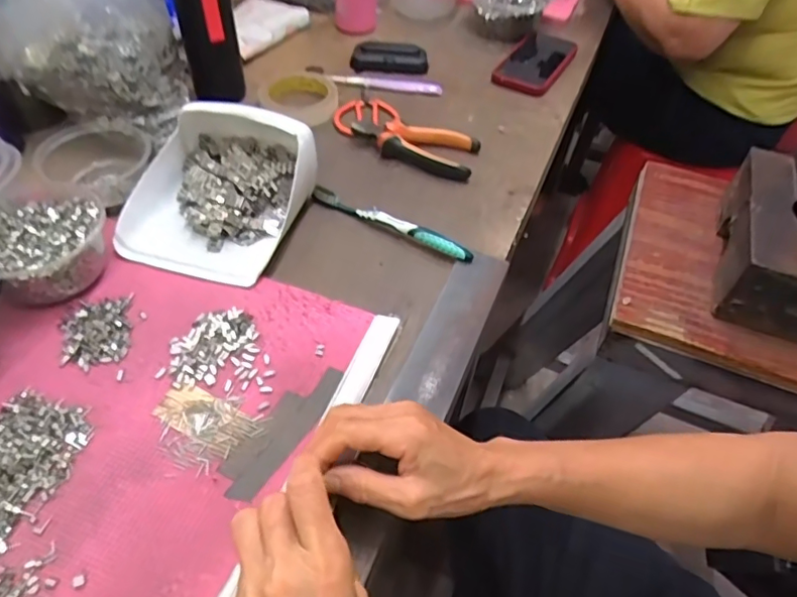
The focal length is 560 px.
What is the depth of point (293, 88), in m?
0.73
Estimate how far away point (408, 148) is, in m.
0.67
